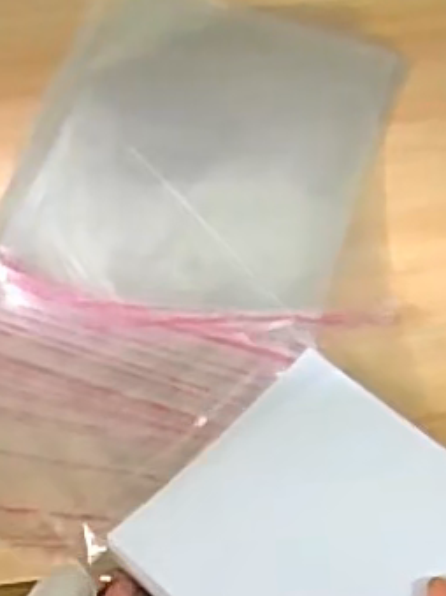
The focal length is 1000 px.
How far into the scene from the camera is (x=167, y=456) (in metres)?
0.524

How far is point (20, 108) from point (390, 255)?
24.7cm

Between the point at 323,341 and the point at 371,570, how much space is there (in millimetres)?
137

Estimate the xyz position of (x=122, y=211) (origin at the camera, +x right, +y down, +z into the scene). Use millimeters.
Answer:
(-60, -50, 602)

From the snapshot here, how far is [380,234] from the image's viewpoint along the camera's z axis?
0.591 m

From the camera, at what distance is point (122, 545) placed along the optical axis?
482 millimetres

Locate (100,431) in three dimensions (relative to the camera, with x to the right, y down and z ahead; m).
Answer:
(-0.065, 0.071, 0.530)

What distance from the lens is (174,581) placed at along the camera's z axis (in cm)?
47.6

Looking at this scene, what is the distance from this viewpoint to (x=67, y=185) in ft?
1.988

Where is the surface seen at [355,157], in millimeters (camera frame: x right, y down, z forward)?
(81, -85, 618)

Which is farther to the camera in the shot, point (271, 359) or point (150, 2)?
point (150, 2)

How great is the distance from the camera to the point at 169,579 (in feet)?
1.564

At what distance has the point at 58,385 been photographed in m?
0.551

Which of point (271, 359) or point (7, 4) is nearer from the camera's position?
point (271, 359)

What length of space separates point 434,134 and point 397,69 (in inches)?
2.24

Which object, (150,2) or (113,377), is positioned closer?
(113,377)

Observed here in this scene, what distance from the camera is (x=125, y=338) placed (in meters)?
0.560

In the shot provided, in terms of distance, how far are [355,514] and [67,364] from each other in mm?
180

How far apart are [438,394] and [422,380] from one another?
1.2 centimetres

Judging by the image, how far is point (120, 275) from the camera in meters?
0.580

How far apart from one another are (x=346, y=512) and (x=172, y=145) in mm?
258
